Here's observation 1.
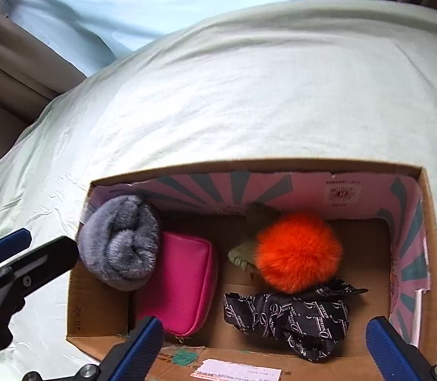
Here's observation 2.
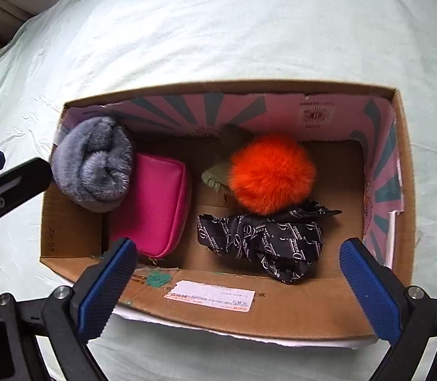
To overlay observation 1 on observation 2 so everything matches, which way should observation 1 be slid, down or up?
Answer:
up
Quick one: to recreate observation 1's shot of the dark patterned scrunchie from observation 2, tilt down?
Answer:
no
